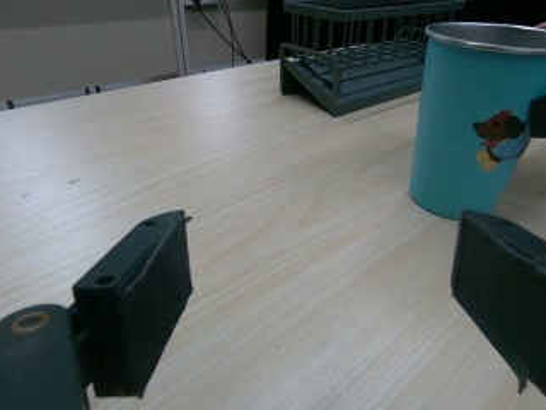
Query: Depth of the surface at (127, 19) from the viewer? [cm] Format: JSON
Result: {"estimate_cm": 146.0}
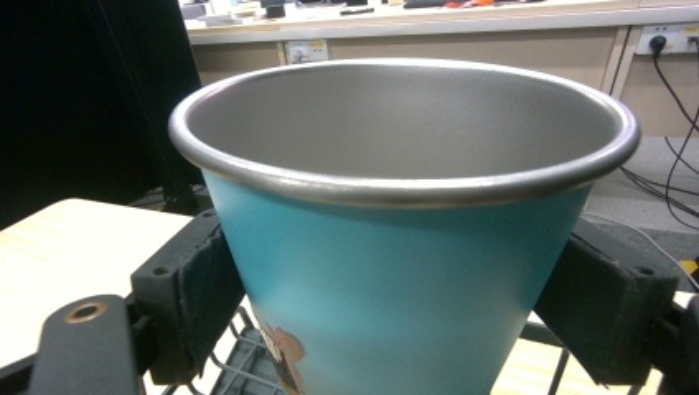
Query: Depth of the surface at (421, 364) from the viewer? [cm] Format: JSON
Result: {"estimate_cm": 6.2}
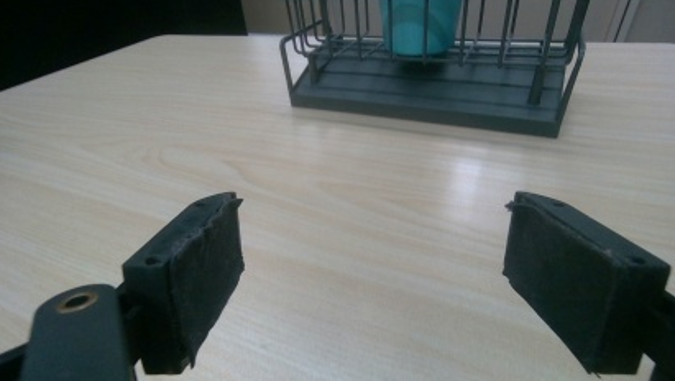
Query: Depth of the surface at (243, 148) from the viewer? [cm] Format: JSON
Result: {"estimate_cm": 29.7}
